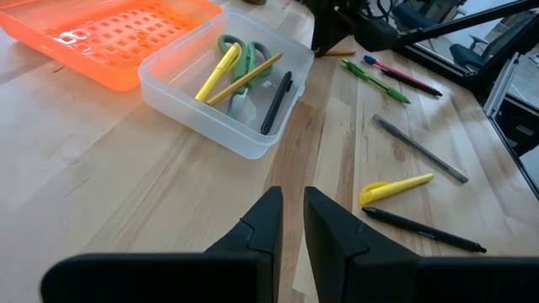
Required end-effector translation to the orange tray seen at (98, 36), in cm?
Answer: 19.3 cm to the left, 7.5 cm up, 21.2 cm forward
Of the green-handled scissors and the black pen seen at (376, 214), which do my fingertips lie closer to?
Answer: the black pen
How big is the gap between the gripper tips and the yellow marker seen at (381, 189), in cm?
Answer: 20.1 cm
